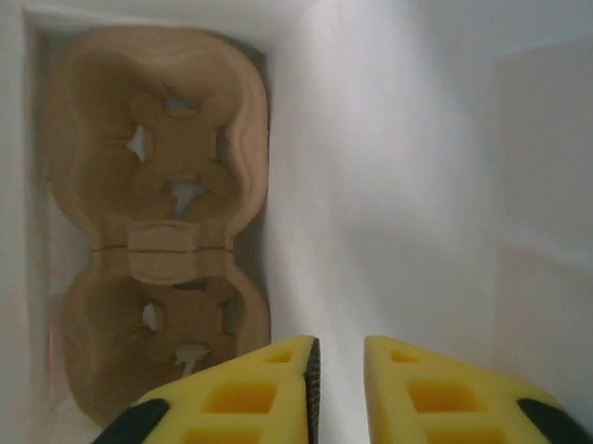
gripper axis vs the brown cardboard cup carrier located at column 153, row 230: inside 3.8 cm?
no
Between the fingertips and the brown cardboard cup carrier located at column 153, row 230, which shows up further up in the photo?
the brown cardboard cup carrier located at column 153, row 230
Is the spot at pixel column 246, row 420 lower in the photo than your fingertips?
yes
